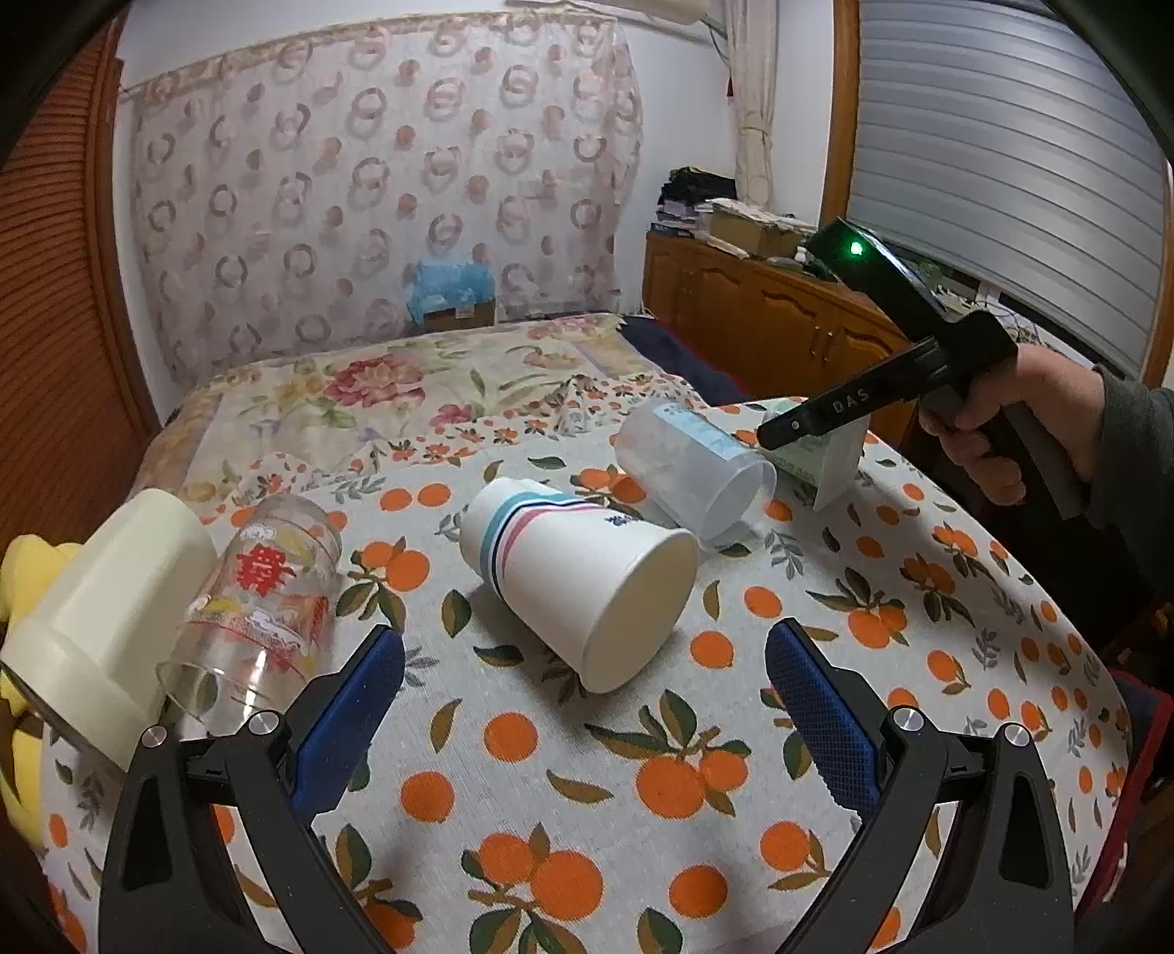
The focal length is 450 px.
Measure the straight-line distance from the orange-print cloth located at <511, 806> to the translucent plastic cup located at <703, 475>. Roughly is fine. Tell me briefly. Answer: approx 7 inches
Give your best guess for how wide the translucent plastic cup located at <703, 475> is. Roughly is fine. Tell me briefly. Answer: 2 inches wide.
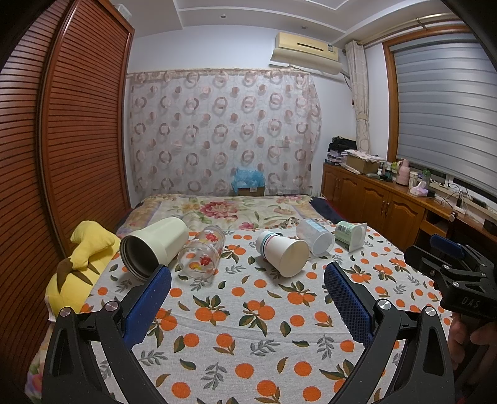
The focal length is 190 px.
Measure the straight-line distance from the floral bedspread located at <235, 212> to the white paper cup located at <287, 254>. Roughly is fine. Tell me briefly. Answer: approx 40 inches
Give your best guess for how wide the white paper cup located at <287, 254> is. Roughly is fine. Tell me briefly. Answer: 2 inches wide.
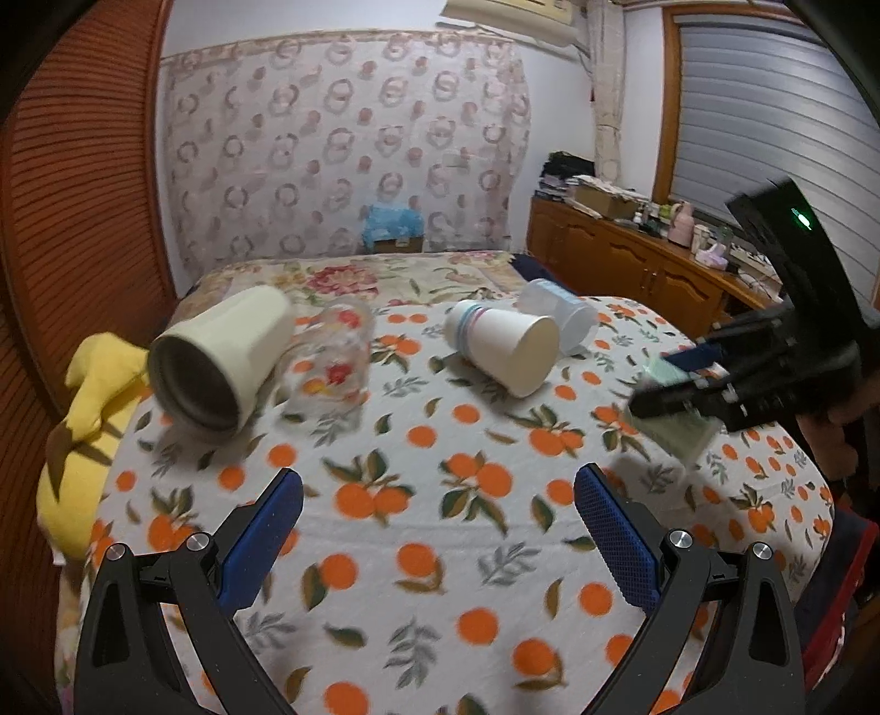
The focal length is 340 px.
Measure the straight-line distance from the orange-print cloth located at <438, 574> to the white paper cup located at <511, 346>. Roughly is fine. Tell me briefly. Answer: approx 6 inches
